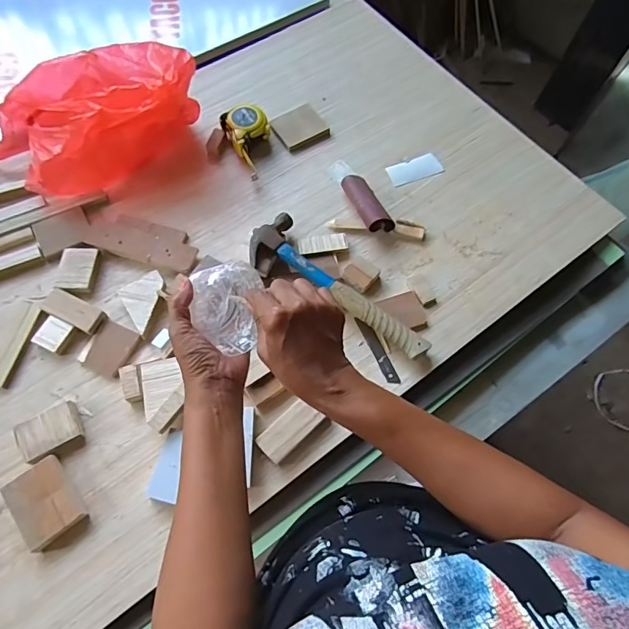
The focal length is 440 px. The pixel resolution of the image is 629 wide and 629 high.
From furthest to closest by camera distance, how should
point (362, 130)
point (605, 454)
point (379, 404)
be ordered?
point (605, 454), point (362, 130), point (379, 404)

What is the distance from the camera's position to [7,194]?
683 mm

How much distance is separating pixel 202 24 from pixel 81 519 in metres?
2.309

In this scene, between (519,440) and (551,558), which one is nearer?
(551,558)

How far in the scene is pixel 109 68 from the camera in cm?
63.3

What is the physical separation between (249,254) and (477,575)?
47.0cm

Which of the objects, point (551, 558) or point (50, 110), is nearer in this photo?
point (551, 558)

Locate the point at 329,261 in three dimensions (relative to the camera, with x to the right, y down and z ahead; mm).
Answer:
(22, -77, 640)

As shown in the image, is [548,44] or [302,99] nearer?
[302,99]

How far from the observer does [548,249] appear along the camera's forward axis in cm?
65.6

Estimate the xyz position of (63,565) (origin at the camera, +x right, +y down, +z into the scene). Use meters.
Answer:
(-0.270, 0.270, 0.477)

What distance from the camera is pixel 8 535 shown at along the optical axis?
0.491 metres

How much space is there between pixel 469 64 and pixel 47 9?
169.5 centimetres

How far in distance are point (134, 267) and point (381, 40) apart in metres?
0.596

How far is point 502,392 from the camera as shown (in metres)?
0.634

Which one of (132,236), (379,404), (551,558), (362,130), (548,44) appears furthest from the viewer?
(548,44)

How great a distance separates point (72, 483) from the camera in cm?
51.2

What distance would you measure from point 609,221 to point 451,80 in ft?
1.170

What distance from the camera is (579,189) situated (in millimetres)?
694

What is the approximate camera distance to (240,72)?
30.86 inches

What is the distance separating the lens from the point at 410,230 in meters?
0.658

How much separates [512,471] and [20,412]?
55.6 cm

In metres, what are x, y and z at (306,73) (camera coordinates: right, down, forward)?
(-0.014, -0.431, 0.792)
